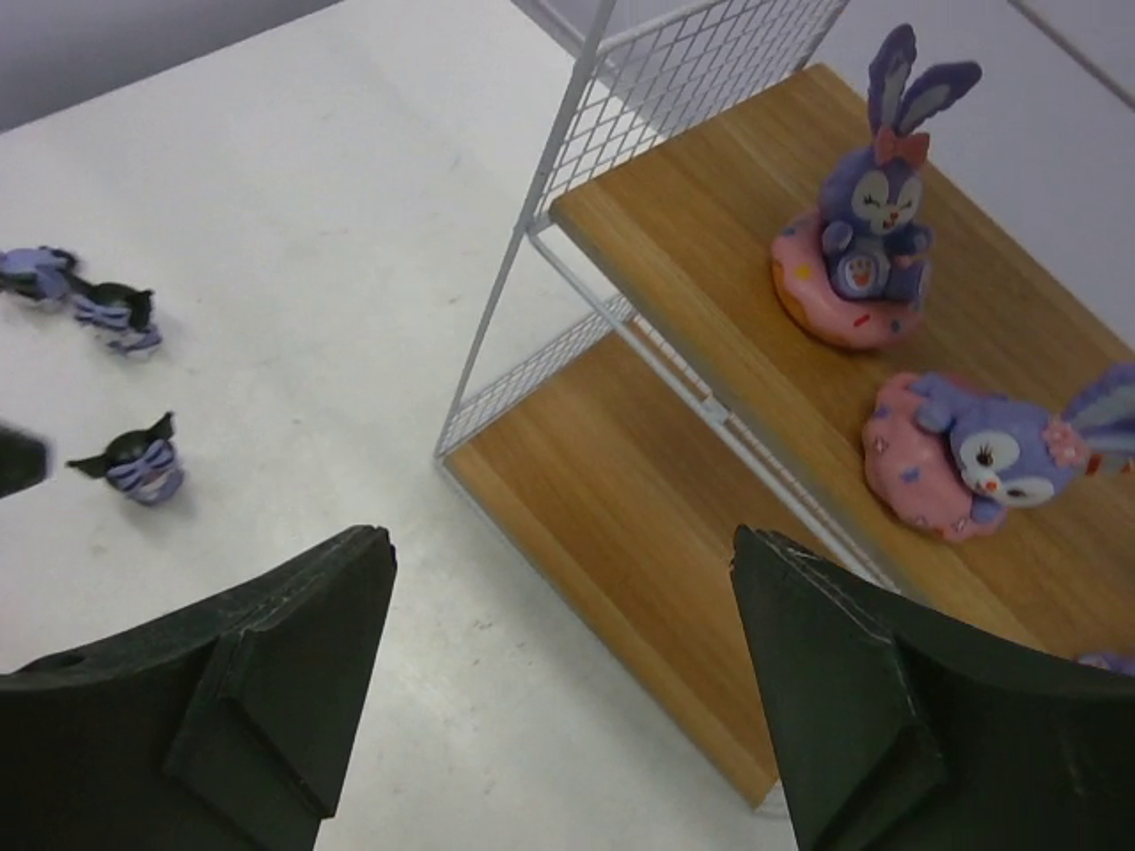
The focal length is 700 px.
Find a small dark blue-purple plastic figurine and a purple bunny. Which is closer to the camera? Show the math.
Small dark blue-purple plastic figurine: pixel (32, 273), depth ~ 40.0 cm
Purple bunny: pixel (873, 238), depth ~ 24.8 cm
Comparison: 24.8 < 40.0
Answer: purple bunny
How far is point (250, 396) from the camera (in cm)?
44.4
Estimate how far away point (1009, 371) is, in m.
0.285
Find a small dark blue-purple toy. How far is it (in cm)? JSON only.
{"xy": [139, 465], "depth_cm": 35.9}
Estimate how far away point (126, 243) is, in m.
0.462
